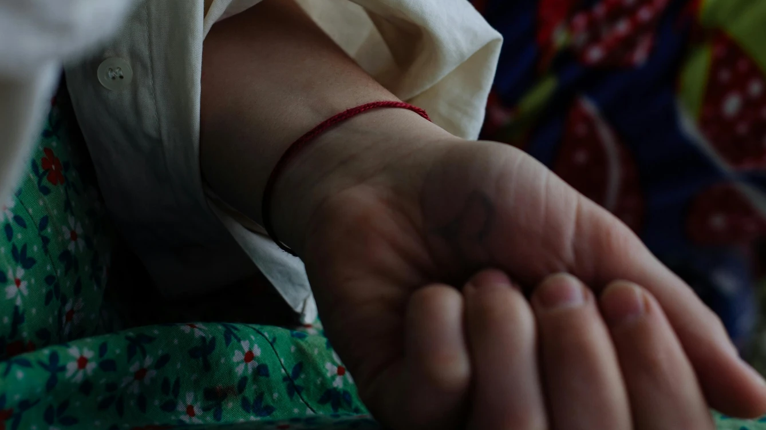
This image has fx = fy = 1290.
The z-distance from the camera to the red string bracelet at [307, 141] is 37.8 centimetres.
